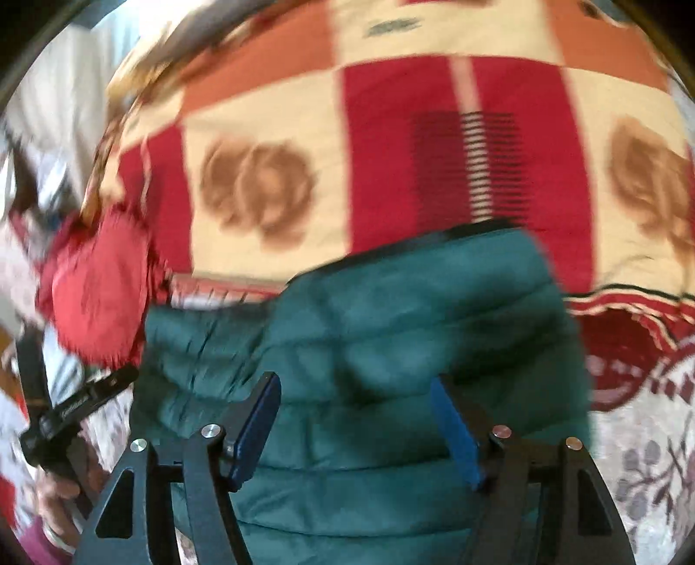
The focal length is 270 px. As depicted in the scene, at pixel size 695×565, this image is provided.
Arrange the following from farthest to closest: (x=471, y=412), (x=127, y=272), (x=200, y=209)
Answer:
(x=127, y=272)
(x=200, y=209)
(x=471, y=412)

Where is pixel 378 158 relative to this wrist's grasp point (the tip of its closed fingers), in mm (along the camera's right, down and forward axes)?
(29, -200, 130)

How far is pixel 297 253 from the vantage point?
0.33 m

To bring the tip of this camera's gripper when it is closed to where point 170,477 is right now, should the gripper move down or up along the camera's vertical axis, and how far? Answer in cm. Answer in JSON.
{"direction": "down", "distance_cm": 1.8}

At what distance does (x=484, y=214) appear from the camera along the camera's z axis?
0.24 meters

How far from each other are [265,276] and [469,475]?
0.34 m

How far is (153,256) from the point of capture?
43.1 cm

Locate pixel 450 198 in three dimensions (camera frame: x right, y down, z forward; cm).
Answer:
(10.4, -11.3, 24.7)

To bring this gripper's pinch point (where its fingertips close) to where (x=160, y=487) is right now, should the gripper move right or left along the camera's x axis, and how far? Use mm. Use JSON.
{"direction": "left", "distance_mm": 61}

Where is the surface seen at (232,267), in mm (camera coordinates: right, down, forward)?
(-176, -60, 373)

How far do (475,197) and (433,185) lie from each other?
0.05 m

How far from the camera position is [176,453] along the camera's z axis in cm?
6.4

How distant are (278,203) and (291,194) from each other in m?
0.02

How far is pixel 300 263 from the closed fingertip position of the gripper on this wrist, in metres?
0.23

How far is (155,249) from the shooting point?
429 millimetres

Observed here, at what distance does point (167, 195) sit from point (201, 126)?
0.14 meters

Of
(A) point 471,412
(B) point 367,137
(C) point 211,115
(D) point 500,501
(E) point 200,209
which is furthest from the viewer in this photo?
(E) point 200,209

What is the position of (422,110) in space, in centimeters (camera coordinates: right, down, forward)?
(7.8, -21.2, 22.2)

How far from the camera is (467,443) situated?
75 mm

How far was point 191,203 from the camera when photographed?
36.4 cm

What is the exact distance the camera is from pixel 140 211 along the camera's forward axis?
41.0cm

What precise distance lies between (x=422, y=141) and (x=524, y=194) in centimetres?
12.0

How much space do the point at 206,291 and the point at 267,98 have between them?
319 mm

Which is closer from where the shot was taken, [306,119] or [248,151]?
[306,119]

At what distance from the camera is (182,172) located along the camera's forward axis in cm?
34.7

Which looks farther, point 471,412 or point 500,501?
point 471,412
